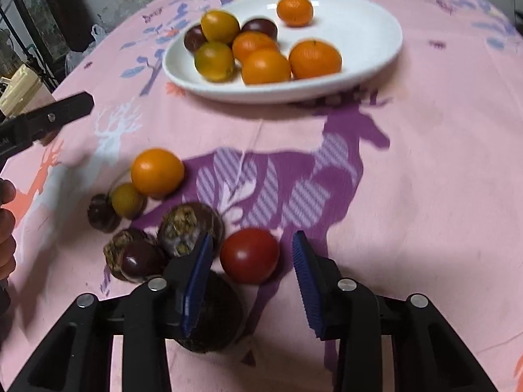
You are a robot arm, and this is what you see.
Input: At a constant speed, which of the red cherry tomato @ (x=250, y=252) or the dark fruit @ (x=263, y=26) would the camera reach later if heading straight for it?
(A) the dark fruit (B) the red cherry tomato
Output: A
Input: A laser rangefinder at the camera fires one pulse that strikes both the red cherry tomato @ (x=250, y=252) and the big orange mandarin @ (x=266, y=66). Does the reflection off the red cherry tomato @ (x=250, y=252) come back later?
(A) no (B) yes
Output: A
Input: If the photo is revealed on screen with an upward wipe, which of the red cherry tomato @ (x=250, y=252) or the big orange mandarin @ (x=266, y=66) shows up first?
(A) the red cherry tomato (B) the big orange mandarin
Output: A
Input: Viewed in portrait after an anticlockwise quarter-turn, does the white oval plate @ (x=367, y=35) lie toward the top or bottom?
(A) bottom (B) top
Output: B
